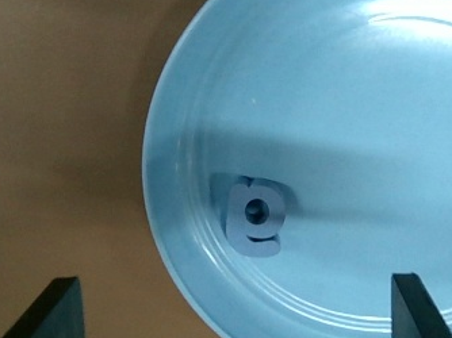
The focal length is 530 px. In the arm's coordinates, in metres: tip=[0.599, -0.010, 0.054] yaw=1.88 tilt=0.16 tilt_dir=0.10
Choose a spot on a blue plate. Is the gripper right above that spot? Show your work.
Blue plate: at (429, 89)
Going straight down, the gripper lands at: (247, 211)
Offset right in the picture ≈ 0.071 m
Offset up in the picture ≈ 0.047 m
Picture right, in the arm's axes = (cos(yaw), sin(yaw)) = (cos(1.88), sin(1.88)) = (-0.304, 0.953)
Picture up, in the arm's axes = (-sin(yaw), cos(yaw)) = (-0.953, -0.304)
Move = offset right × picture right + offset up × picture up = 0.071 × (-0.304, 0.953) + 0.047 × (-0.953, -0.304) = (-0.066, 0.053) m
Goal = tip + move = (0.599, -0.010) + (-0.066, 0.053) = (0.533, 0.043) m
Length of the move = √((-0.066)² + 0.053²) = 0.085 m
Lined up (within 0.02 m)? 0.085 ≥ 0.02, so no
